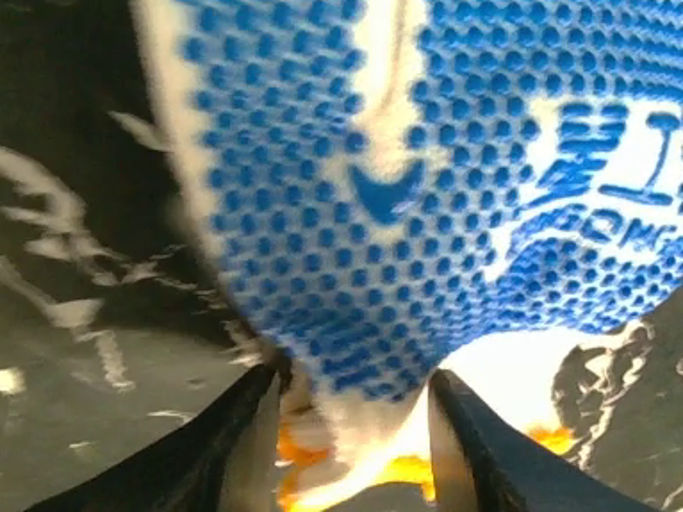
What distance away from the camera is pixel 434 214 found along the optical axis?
0.362 ft

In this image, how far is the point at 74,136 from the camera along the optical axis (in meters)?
0.11

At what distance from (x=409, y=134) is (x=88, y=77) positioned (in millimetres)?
49

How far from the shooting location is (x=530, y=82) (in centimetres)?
10.7

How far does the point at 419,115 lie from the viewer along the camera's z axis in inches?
4.04

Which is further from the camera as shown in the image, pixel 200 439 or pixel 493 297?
pixel 493 297

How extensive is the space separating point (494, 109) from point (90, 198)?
0.221 feet

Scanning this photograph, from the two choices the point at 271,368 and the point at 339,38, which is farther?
the point at 271,368

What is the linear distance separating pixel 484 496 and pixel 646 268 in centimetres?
7.9

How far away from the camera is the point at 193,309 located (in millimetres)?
141

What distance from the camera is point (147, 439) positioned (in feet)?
0.53

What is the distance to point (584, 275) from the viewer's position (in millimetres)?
136

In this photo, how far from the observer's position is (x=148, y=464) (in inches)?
3.53

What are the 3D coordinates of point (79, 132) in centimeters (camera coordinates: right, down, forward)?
(-4.1, -1.9, 11.1)

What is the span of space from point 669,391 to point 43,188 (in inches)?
8.29

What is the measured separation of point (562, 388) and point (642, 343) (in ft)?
0.09

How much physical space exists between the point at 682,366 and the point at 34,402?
196mm

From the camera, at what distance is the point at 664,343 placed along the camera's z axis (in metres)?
0.21

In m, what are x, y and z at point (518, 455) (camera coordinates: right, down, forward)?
(0.024, 0.027, 0.092)

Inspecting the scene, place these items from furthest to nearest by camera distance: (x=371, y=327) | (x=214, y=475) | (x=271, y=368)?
(x=271, y=368) → (x=371, y=327) → (x=214, y=475)

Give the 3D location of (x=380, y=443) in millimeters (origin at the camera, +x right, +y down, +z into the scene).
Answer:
(8, 38, 140)

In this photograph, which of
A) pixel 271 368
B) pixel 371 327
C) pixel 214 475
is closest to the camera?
pixel 214 475
